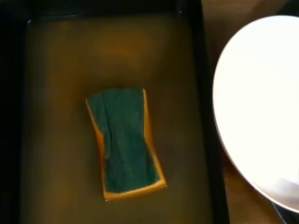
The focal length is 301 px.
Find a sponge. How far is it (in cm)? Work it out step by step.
Pixel: (125, 142)
Edge pixels: (114, 89), (135, 194)
Size in the image = √((135 - 114)² + (194 - 89)²) = 107 px
Physical size ≈ 9.7 cm
Depth = focal length · physical size / size in the image = 301 · 9.7 / 107 = 27.3 cm
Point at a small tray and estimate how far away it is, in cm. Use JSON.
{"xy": [6, 116], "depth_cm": 26.6}
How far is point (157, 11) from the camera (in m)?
0.325
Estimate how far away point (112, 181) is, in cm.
25.5
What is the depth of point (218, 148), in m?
0.282
